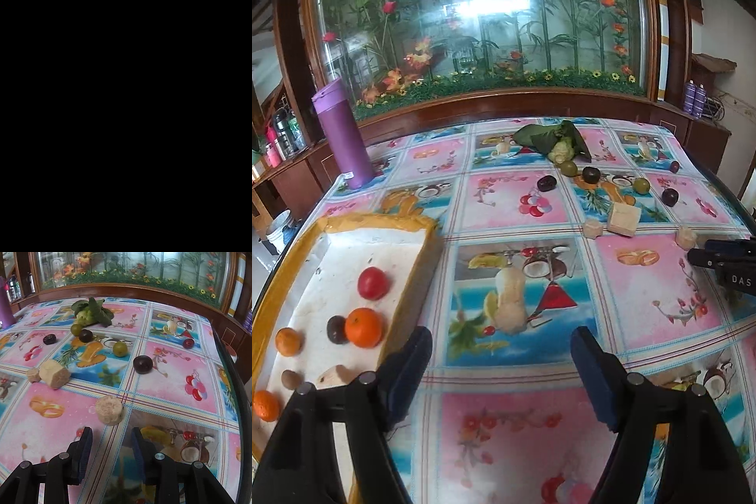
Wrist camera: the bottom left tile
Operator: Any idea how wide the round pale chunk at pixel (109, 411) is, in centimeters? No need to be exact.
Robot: 3 cm
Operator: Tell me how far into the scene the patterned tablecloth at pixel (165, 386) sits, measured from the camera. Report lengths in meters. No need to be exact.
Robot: 0.17 m
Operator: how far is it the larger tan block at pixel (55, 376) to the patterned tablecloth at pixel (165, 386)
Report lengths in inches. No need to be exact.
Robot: 6 in
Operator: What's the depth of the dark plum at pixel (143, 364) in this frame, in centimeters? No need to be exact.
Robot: 17 cm
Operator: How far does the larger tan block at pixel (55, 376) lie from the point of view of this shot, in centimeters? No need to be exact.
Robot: 15 cm
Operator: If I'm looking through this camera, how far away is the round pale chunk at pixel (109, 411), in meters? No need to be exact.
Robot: 0.13 m
